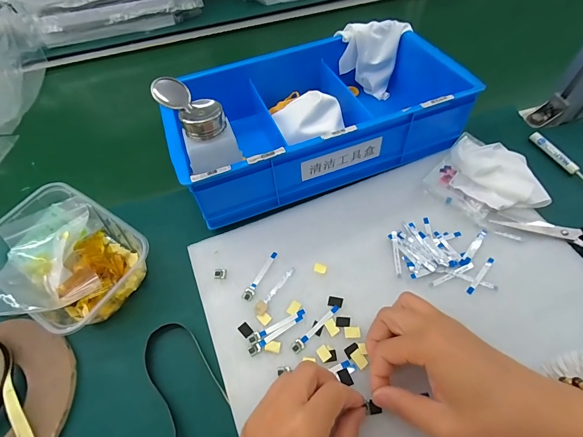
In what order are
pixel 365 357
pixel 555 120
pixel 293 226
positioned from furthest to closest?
pixel 555 120
pixel 293 226
pixel 365 357

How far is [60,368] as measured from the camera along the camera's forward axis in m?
0.309

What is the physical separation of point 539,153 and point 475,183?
123 millimetres

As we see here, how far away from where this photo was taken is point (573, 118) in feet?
1.438

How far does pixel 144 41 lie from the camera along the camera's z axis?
2.167 ft

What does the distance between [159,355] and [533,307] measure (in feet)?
1.200

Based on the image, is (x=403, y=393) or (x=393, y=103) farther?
(x=393, y=103)

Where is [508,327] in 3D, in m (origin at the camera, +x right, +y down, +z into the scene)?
(0.205, 0.103, 0.307)

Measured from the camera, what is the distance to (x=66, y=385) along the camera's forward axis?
304 millimetres

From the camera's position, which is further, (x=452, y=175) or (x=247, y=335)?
(x=452, y=175)

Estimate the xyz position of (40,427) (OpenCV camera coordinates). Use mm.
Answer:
(-220, 184, 285)

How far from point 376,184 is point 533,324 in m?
0.211

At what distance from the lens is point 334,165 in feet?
1.240

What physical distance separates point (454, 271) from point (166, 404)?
0.306m

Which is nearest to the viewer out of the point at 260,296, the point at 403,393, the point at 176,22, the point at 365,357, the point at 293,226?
the point at 403,393

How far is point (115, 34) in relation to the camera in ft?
2.053

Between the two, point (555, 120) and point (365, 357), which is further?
point (555, 120)

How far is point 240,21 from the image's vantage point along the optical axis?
71.4 centimetres

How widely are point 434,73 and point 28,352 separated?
0.555 meters

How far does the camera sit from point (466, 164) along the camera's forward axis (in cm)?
38.6

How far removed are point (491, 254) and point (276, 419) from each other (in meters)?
0.272

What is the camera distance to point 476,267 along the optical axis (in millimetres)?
337

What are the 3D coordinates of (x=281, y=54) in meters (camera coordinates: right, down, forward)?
(-0.014, -0.231, 0.458)
